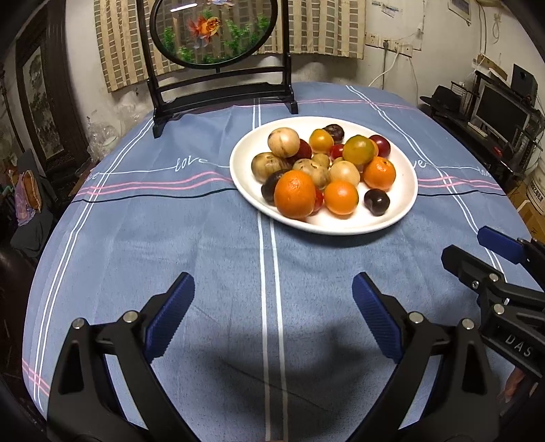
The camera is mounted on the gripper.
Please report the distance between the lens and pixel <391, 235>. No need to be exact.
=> Approximately 211 mm.
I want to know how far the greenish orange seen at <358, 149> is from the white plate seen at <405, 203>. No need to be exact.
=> Approximately 86 mm.
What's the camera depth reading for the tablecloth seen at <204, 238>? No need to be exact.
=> Approximately 222 mm.
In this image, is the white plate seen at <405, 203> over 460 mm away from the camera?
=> No.
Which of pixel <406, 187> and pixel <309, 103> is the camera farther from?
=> Pixel <309, 103>.
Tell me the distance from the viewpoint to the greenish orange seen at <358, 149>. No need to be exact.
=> Approximately 230 mm.
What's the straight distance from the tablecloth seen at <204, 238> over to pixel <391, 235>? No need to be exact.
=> Approximately 212 mm.
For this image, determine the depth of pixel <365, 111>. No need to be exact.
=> Approximately 434 mm.
